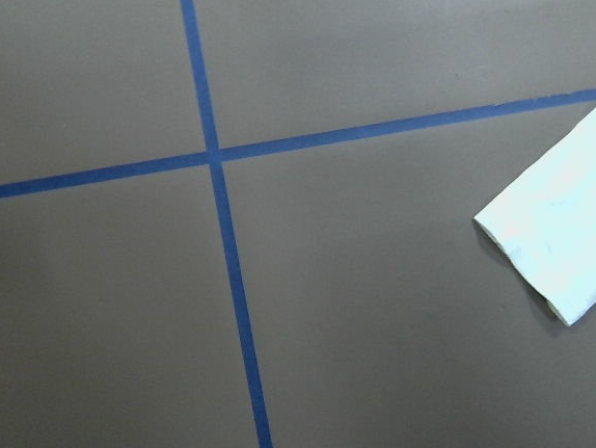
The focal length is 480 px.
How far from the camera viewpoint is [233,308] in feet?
1.22

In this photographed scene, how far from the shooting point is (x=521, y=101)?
0.40 metres

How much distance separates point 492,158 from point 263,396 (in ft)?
0.87

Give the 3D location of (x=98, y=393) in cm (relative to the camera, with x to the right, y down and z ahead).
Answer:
(-14.8, 12.6, 35.8)

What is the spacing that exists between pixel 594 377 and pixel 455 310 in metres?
0.13

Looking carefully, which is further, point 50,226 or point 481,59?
point 481,59

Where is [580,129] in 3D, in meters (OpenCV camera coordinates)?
(0.237, -0.079, 0.402)

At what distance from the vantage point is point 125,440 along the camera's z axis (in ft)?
1.17

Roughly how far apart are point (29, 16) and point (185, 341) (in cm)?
27.3

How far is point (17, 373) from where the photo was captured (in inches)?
13.96

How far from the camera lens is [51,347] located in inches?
14.08

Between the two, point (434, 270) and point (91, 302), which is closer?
point (91, 302)

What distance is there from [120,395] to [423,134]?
0.31m

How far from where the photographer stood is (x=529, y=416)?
384mm

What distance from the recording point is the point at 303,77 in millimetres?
385

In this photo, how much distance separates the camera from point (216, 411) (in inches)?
14.36

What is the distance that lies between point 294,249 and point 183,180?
0.10 meters

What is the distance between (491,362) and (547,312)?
0.205 feet

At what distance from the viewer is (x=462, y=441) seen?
0.38 m

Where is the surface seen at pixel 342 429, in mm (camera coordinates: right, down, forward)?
(34, 160, 372)

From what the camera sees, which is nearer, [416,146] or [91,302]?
[91,302]
